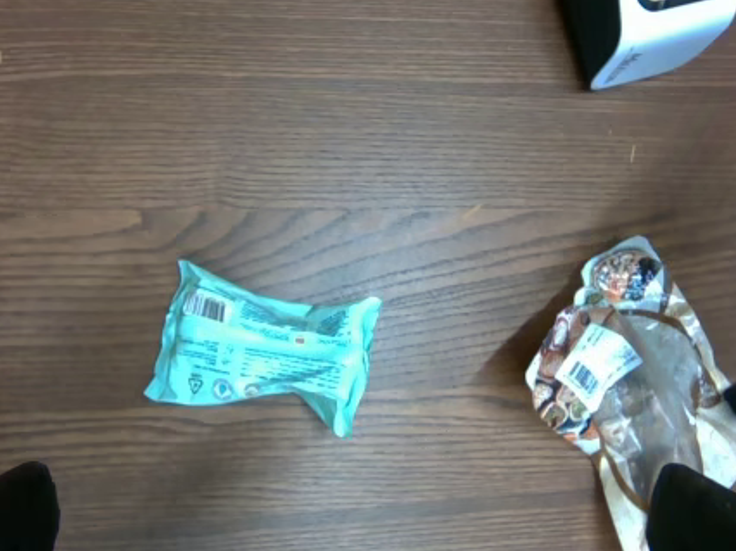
**Question:** right shift needed to reach the label at (605,358)?
A. No
B. Yes
**Answer:** B

**Question:** Along the gripper's pointing direction, would the teal packet lie beyond a 30cm advance?
A. No
B. Yes
**Answer:** A

**Question:** Need the left-right offset of the teal packet wrt the fingertips.
A. 5.4cm right
B. 5.4cm left
**Answer:** B

**Question:** If the gripper moves 40cm in the direction it points, is it still short of the label at (605,358), or not?
A. No
B. Yes
**Answer:** A

